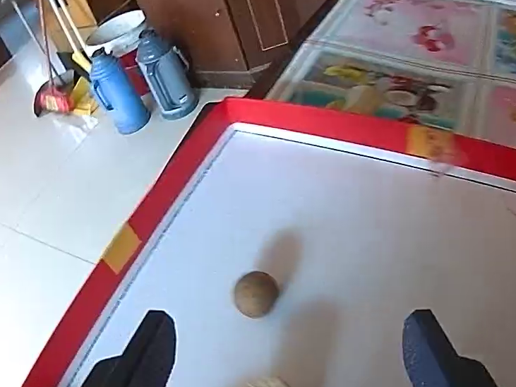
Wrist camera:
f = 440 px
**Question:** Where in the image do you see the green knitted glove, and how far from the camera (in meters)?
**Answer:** I'd need a view that shows the green knitted glove, and this one doesn't.

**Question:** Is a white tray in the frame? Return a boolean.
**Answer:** true

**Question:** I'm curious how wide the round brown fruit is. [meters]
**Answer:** 0.022 m

